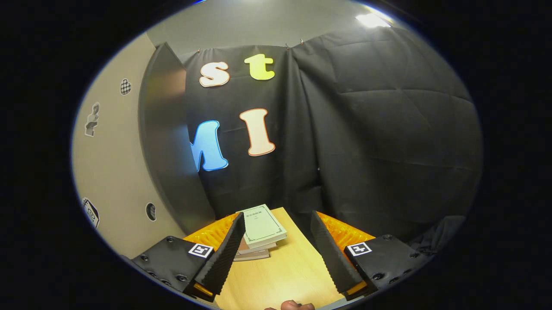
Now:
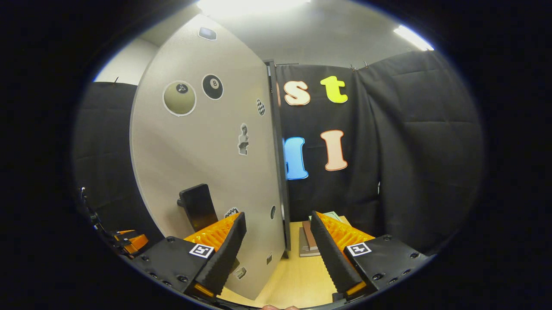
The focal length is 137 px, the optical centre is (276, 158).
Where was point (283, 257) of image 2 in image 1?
hidden
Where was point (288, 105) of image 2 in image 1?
[202, 87]
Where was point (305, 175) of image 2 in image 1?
[224, 163]
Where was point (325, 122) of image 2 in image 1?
[246, 102]
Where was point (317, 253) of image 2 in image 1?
[253, 257]
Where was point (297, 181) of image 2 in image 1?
[217, 171]
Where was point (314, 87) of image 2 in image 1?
[235, 66]
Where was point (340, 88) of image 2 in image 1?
[267, 64]
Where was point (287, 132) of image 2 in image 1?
[199, 116]
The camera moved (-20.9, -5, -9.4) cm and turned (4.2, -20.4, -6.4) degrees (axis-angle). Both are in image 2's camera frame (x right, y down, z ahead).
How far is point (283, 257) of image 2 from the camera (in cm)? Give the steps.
Match in image 1: hidden, so can't triangulate
Depth ≈ 49.8 cm
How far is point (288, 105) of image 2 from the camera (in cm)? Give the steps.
Match in image 1: (202, 87)
Lens distortion: too large to triangulate
Depth ≈ 85.9 cm
